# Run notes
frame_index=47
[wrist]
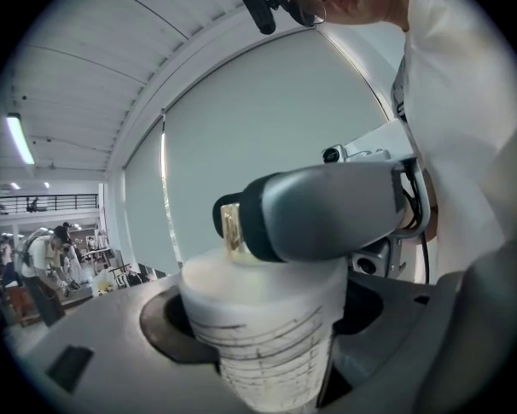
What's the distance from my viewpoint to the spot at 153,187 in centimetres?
About 123.5 centimetres from the camera.
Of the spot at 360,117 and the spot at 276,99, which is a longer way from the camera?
The spot at 276,99 is deeper.
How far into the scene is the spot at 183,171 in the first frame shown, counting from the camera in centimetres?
100.3 centimetres.
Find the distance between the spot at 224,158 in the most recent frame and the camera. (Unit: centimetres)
It's 83.1 centimetres away.
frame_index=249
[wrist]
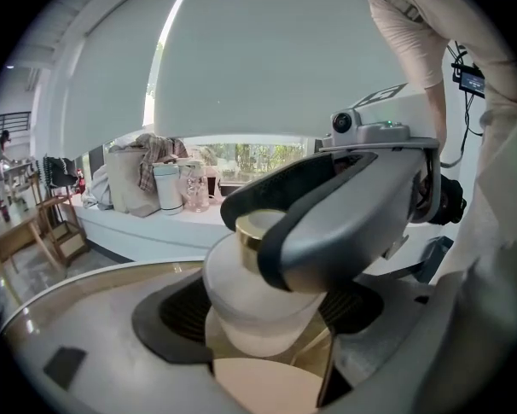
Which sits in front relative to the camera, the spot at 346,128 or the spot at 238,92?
The spot at 346,128, I think.
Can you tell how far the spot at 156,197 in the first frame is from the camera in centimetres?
About 120.1 centimetres from the camera.
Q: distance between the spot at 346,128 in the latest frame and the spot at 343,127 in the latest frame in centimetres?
The distance is about 0.4 centimetres.
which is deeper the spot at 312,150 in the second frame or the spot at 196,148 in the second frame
The spot at 196,148 in the second frame, I'd say.
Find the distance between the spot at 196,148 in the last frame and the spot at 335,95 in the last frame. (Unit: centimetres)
About 81.2 centimetres.
